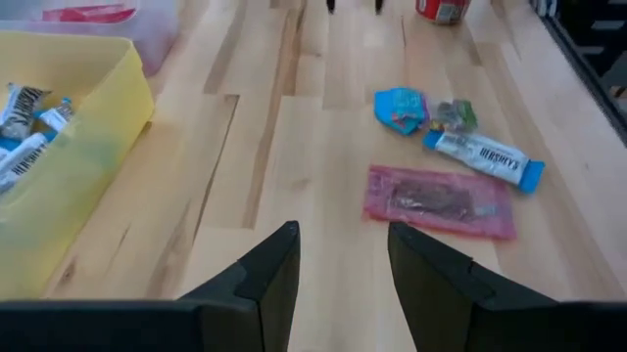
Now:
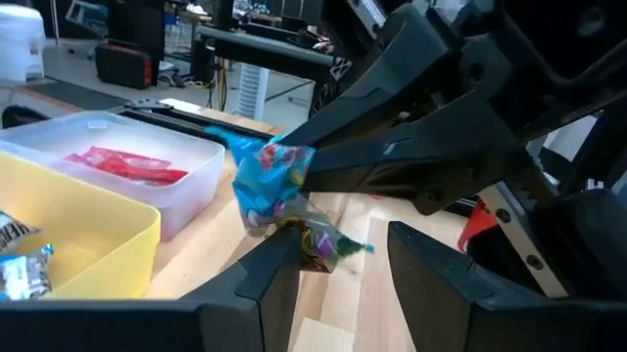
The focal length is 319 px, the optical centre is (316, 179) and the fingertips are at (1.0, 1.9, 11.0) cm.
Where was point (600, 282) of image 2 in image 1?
out of view
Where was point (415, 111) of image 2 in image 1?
out of view
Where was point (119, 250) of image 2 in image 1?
[113, 73]
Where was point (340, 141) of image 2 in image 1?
out of view
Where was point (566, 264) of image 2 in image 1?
out of view
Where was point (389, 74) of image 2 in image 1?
out of view
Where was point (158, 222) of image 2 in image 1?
[133, 49]
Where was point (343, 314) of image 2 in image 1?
[312, 86]
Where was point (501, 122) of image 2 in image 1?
out of view
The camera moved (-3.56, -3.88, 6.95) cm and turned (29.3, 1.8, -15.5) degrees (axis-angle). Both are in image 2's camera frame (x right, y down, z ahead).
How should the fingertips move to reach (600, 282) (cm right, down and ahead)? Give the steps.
In image 1: out of view, so can't triangulate
Depth ≈ 10.8 cm
Right of the camera ≈ 9.8 cm
Down from the camera ≈ 3.5 cm
From the fingertips = (right, down, depth) − fingertips = (9.8, 3.5, 10.8) − (1.0, 1.9, 11.0) = (8.8, 1.6, -0.2) cm
Between the fingers? no
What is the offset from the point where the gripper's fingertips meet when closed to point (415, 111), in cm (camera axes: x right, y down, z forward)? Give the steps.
In image 1: out of view, so can't triangulate
Depth ≈ 13.6 cm
Right of the camera = (x − centre x) × depth ÷ focal length = (415 − 316) × 13.6 ÷ 319 = 4.2 cm
Down from the camera = (y − centre y) × depth ÷ focal length = (111 − 179) × 13.6 ÷ 319 = -2.9 cm
From the fingertips = (right, down, depth) − fingertips = (4.2, -2.9, 13.6) − (1.0, 1.9, 11.0) = (3.2, -4.8, 2.6) cm
Between the fingers? no
